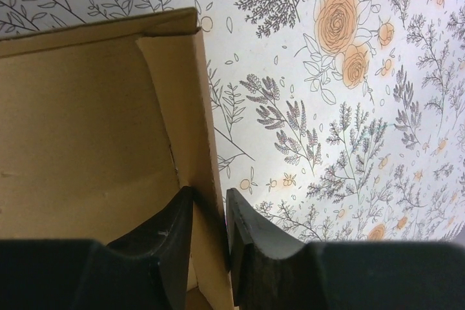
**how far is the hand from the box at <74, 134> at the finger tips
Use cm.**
7.1

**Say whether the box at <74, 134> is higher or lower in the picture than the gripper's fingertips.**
higher

